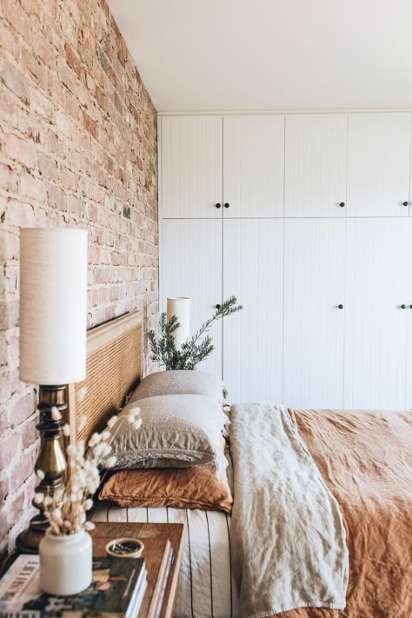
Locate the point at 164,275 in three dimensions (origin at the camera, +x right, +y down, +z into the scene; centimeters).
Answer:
(-32, -26, 395)

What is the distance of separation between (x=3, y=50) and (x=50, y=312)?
62 centimetres

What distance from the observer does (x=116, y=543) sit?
4.11 ft

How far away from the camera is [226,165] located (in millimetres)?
3871

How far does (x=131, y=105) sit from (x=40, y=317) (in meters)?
2.12

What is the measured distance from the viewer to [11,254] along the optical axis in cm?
124

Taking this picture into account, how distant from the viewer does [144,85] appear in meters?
3.30

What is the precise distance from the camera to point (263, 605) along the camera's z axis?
1452mm

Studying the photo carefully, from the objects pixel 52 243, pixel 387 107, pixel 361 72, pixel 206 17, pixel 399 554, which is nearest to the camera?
pixel 52 243

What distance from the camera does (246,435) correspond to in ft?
7.39

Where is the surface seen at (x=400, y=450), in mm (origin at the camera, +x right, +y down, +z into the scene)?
(822, 599, 2188)

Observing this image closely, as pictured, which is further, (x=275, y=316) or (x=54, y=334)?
(x=275, y=316)

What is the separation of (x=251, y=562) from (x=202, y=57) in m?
2.51

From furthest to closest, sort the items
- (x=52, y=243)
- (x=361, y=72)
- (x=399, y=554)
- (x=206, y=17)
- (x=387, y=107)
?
(x=387, y=107) → (x=361, y=72) → (x=206, y=17) → (x=399, y=554) → (x=52, y=243)

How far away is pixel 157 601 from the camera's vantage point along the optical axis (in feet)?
3.69

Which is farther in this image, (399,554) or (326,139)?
(326,139)

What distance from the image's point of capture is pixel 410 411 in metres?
2.84

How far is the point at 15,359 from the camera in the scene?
4.15 ft

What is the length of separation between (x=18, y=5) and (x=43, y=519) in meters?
1.24

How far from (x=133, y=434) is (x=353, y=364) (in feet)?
8.57

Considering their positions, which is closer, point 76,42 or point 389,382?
point 76,42

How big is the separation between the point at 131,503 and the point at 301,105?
10.0ft

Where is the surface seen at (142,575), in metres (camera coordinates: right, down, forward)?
(-0.14, 0.57, 1.10)
